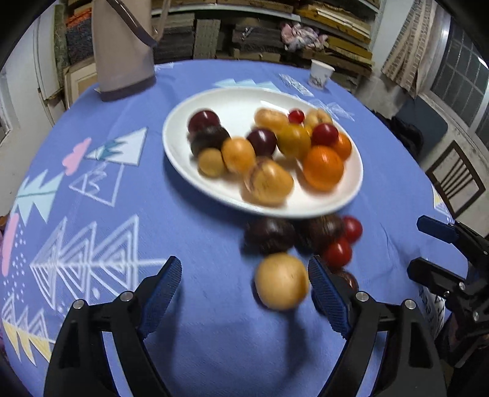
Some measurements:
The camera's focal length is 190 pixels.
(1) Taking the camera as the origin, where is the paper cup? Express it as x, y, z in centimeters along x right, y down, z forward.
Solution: (22.0, -39.4, 40.7)
